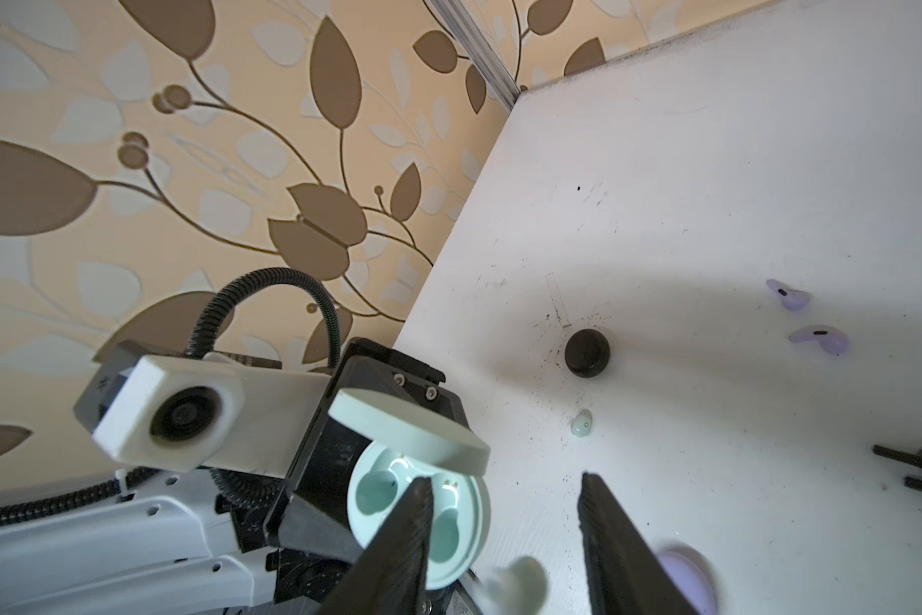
**Question:** If a radar at the camera scanned the scene, which of the lid or the lilac earbud at pixel column 829, row 337 would give the longer echo delay?
**Answer:** the lilac earbud

**Question:** If someone said the lid is to the right of the lilac earbud at pixel column 829, row 337 in this photo, would they be right?
**Answer:** no

**Question:** Starting from the centre of the picture, which direction leads toward the lilac earbud at pixel column 829, row 337, left or right?
**Answer:** right

